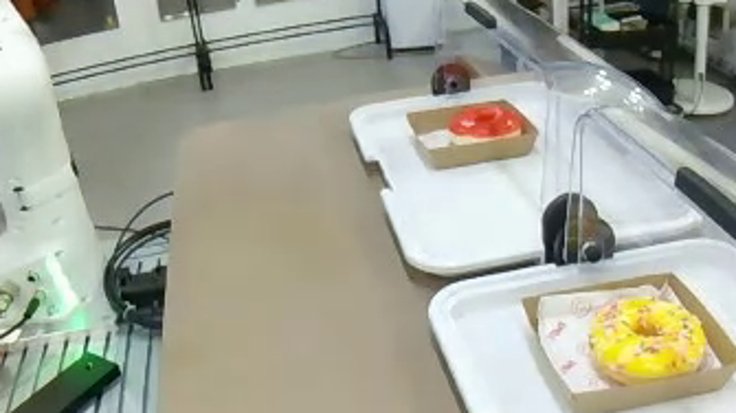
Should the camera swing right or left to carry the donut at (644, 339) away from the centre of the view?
left
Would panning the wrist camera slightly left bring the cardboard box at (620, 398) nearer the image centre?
no
